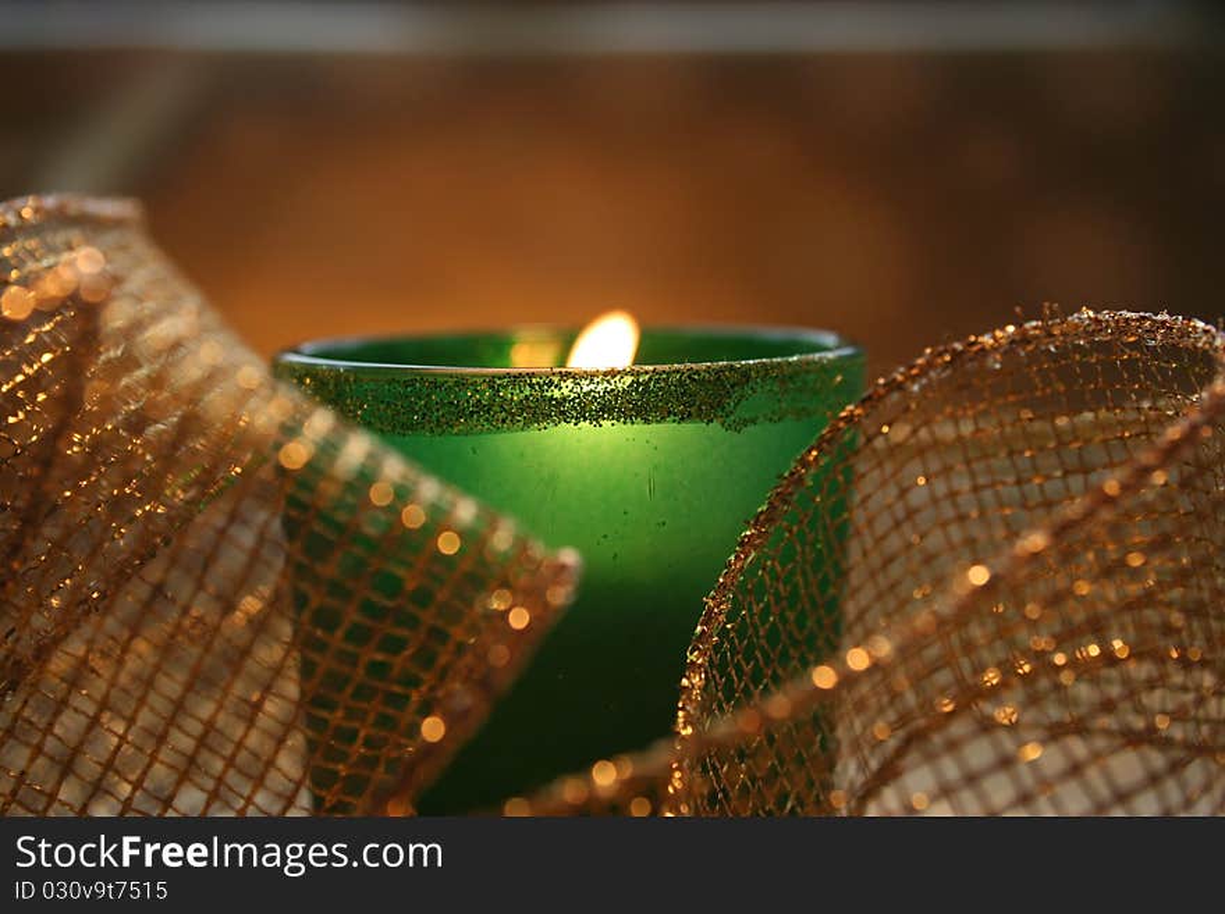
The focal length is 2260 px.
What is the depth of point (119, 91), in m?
0.348
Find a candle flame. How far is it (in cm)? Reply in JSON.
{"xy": [606, 342], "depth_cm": 26.3}
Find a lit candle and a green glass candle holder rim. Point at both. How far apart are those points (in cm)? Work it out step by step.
Lit candle: pixel (595, 498), depth ≈ 21.6 cm
Green glass candle holder rim: pixel (579, 391), depth ≈ 21.1 cm
Offset in the image plane ≈ 1.0 cm
Depth offset = 21.6 - 21.1 = 0.5 cm
Distance = √(offset in the image plane² + depth offset²) = √(1.0² + 0.5²) = 1.1 cm
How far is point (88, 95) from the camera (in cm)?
34.8
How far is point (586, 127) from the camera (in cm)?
35.1
